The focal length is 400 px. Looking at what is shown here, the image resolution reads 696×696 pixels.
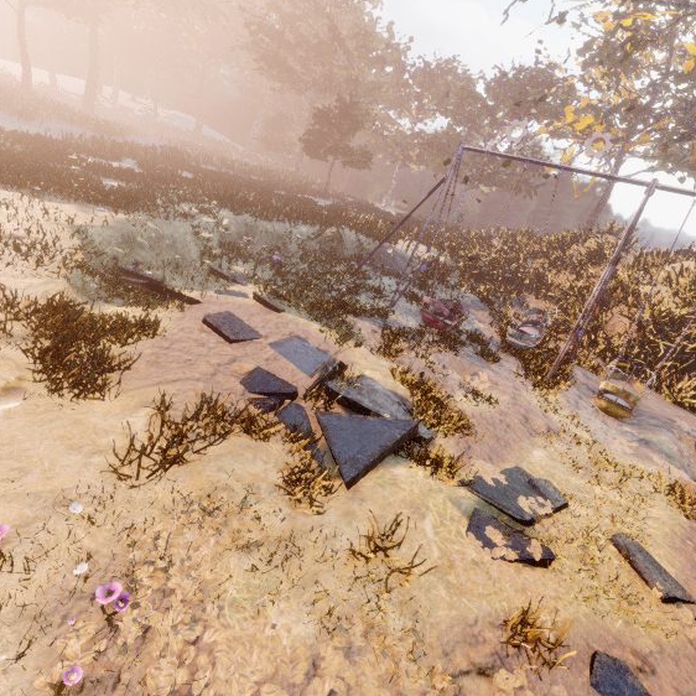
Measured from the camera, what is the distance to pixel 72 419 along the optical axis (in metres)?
5.66

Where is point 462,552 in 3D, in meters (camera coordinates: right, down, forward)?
(1.59, 2.82, 5.55)

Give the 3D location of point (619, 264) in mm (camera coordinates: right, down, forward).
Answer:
(15941, -4931, 22440)

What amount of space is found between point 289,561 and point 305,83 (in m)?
49.9

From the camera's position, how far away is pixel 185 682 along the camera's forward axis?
11.1 feet

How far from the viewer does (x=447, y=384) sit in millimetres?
10699

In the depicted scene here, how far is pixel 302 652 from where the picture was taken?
12.3ft

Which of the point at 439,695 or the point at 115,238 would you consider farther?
the point at 115,238

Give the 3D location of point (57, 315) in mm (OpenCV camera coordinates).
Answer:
(-5437, -638, 7621)

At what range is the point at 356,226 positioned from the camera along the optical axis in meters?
24.4

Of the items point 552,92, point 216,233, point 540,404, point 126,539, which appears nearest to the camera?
point 126,539

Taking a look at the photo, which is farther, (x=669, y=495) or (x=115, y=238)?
(x=115, y=238)

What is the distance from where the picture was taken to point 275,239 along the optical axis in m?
18.8

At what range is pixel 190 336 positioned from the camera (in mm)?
9234

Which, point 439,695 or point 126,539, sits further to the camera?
point 126,539

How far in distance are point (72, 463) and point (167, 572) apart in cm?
206

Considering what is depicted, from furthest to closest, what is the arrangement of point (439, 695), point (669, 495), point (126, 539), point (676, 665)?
1. point (669, 495)
2. point (676, 665)
3. point (126, 539)
4. point (439, 695)

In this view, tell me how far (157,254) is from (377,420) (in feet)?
32.0

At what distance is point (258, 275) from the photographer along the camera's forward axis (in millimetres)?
14573

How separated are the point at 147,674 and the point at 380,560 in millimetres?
2716

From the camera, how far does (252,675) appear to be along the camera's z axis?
3489mm

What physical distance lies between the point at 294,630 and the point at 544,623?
3.18 metres

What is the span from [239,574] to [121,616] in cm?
105
